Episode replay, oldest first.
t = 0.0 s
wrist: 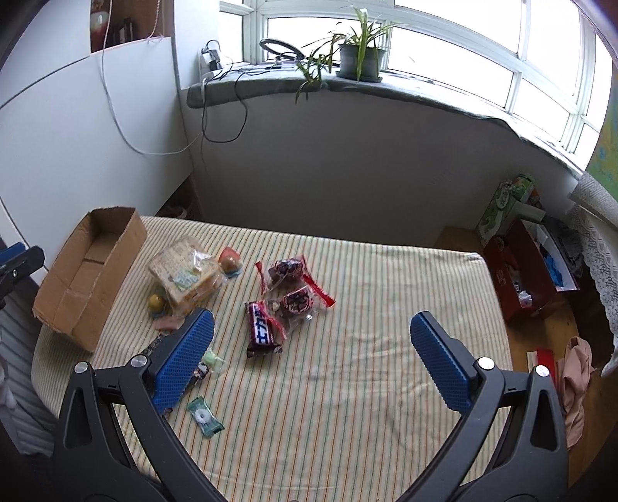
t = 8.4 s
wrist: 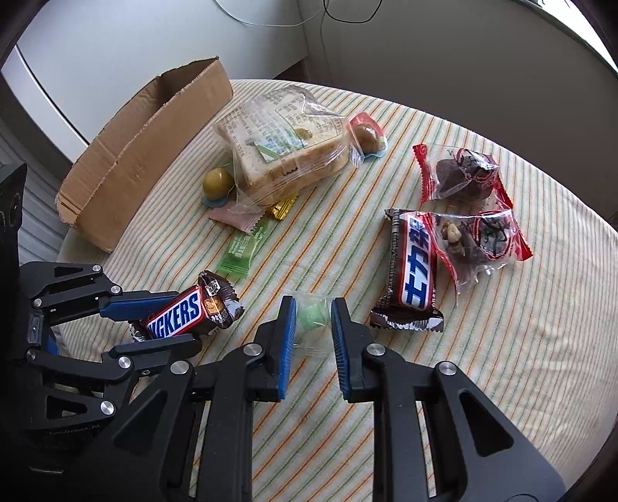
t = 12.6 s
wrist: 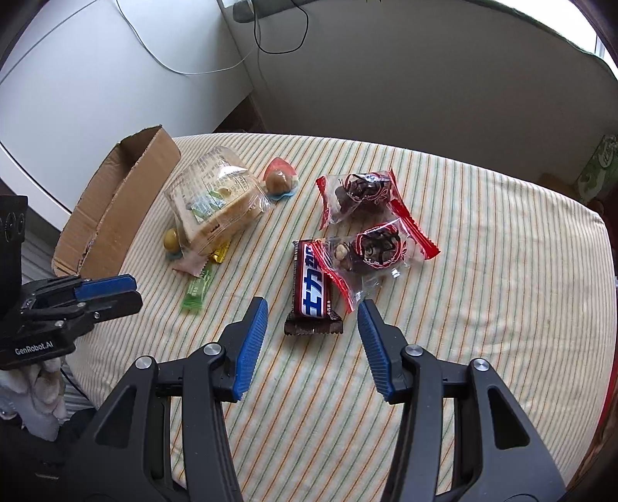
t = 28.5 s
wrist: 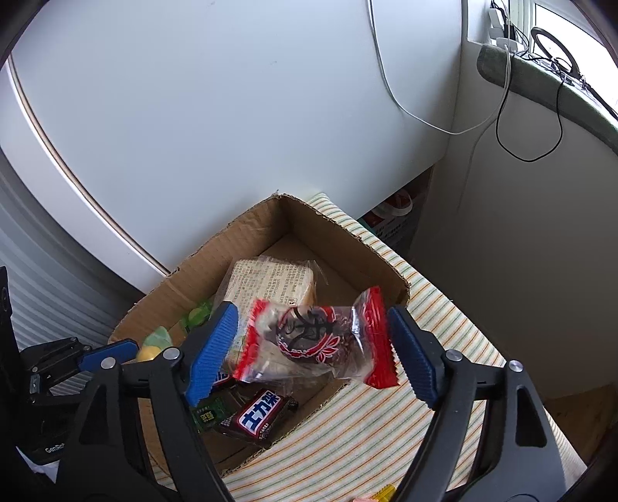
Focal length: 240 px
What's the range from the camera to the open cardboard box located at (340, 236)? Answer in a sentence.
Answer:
It's 20.0 centimetres away.
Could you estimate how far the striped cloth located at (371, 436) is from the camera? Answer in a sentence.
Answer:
The depth is 14.7 centimetres.
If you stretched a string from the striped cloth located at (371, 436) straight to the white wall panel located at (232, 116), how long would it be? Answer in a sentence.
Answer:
I get 30.7 centimetres.
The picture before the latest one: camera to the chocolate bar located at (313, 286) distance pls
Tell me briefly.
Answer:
Roughly 16.5 centimetres from the viewpoint.
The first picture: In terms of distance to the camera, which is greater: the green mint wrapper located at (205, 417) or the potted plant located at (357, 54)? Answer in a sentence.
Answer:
It's the potted plant.
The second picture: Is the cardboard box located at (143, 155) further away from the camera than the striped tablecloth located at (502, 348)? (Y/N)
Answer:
Y
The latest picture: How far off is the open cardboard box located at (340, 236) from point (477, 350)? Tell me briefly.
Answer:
17.5 centimetres
